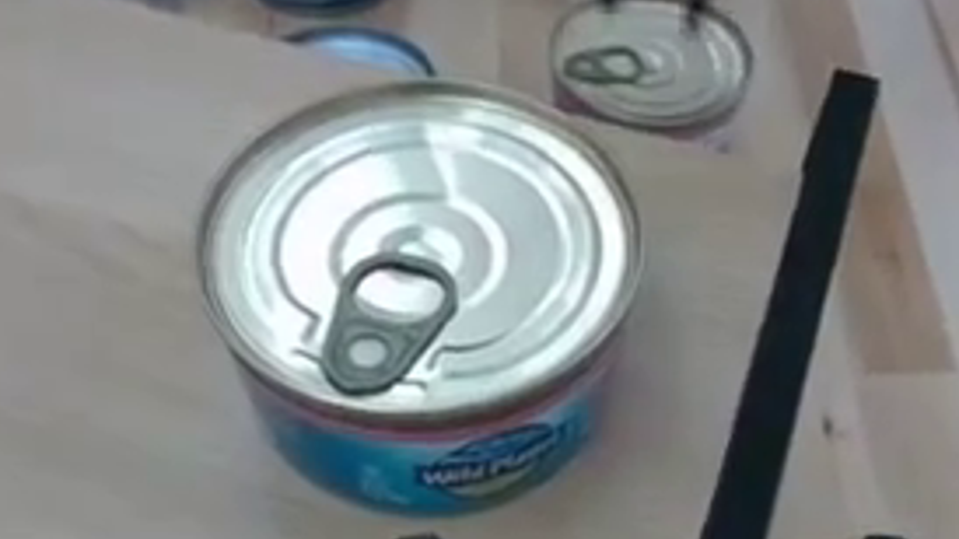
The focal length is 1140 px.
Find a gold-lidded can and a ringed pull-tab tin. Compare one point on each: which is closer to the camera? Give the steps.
Gold-lidded can: pixel (652, 71), depth: about 49.9 cm
Ringed pull-tab tin: pixel (379, 337), depth: about 20.7 cm
Compare the depths: 20.7 < 49.9
Answer: ringed pull-tab tin
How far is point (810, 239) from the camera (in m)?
0.241
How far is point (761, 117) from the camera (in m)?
0.526
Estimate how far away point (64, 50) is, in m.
0.308
